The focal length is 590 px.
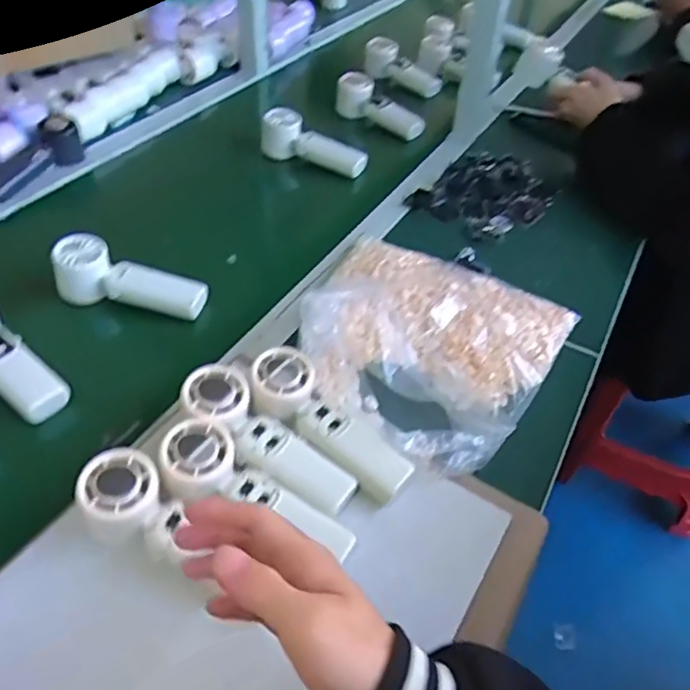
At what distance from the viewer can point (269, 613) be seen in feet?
0.94

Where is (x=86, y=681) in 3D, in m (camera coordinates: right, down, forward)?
(-0.186, 0.242, 0.427)

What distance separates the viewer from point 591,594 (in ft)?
3.77

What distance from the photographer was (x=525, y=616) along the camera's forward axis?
113.6 cm

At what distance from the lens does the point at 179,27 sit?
44.85 inches

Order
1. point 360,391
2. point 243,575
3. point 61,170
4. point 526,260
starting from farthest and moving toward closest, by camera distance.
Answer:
1. point 61,170
2. point 526,260
3. point 360,391
4. point 243,575

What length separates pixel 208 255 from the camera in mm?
1259

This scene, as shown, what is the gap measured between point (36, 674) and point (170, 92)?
36.82 inches

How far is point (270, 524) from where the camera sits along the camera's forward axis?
32.6 centimetres

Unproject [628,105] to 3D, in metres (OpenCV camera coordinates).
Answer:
(0.490, -0.415, 1.029)

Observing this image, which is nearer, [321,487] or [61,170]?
[321,487]

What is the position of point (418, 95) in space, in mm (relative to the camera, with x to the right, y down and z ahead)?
(139, -470, 1119)

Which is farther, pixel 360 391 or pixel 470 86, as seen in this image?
pixel 470 86

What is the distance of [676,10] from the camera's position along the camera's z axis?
1422mm

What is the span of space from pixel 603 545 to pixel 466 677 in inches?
40.62

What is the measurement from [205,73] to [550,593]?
117.4 cm

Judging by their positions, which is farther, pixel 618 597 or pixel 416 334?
pixel 618 597

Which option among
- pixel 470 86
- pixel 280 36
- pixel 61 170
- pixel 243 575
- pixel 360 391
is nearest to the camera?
pixel 243 575

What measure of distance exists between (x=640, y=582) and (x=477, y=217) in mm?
822

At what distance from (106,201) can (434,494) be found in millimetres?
894

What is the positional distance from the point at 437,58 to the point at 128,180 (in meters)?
0.64

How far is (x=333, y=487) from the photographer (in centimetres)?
47.8

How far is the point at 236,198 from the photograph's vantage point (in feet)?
4.07
